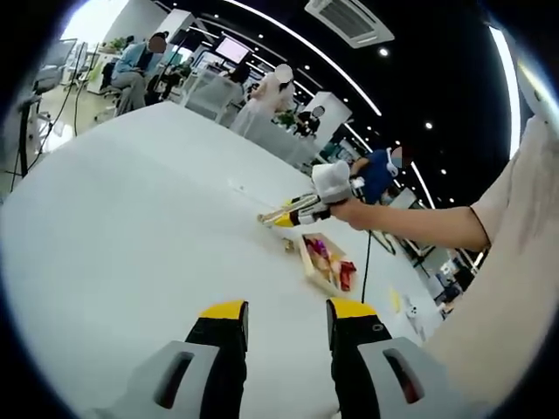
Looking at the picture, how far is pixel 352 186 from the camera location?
0.355 metres

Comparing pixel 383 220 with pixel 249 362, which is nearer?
pixel 249 362

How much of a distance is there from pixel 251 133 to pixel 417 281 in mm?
1735

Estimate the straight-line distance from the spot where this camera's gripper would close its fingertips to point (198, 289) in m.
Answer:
0.159

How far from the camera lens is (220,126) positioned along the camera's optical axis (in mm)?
877

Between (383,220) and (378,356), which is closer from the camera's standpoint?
(378,356)

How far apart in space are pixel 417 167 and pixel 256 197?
5.608 meters

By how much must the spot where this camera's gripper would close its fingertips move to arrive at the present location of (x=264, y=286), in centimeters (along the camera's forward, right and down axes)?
(17.7, -3.2, 7.4)

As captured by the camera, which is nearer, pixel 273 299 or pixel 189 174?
pixel 273 299

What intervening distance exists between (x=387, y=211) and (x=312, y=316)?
0.255 m

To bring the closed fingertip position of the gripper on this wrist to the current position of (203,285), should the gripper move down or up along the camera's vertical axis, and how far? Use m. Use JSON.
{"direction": "down", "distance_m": 0.050}

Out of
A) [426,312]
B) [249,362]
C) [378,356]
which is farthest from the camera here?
[426,312]

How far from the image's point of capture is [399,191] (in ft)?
16.934

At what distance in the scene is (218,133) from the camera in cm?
77.4

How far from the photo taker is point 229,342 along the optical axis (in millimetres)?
63

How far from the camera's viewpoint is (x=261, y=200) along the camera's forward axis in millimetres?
536

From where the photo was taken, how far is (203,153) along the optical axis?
53.2 cm

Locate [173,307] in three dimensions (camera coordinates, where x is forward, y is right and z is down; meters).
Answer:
(0.176, -0.136, 0.114)

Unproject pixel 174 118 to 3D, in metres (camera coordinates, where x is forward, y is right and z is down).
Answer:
(0.590, -0.455, -0.398)

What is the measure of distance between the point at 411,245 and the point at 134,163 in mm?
2410

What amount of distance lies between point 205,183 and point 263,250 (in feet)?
0.701

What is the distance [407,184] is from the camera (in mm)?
4957

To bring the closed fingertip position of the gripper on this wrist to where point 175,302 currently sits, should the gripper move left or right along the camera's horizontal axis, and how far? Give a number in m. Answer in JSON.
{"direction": "left", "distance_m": 0.134}

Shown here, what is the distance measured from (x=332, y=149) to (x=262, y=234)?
405.2 centimetres

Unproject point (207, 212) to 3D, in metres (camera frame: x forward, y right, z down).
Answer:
(0.349, -0.154, -0.004)

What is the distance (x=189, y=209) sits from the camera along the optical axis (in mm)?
319

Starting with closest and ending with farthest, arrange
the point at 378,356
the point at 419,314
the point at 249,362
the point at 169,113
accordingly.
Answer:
the point at 378,356 < the point at 249,362 < the point at 169,113 < the point at 419,314
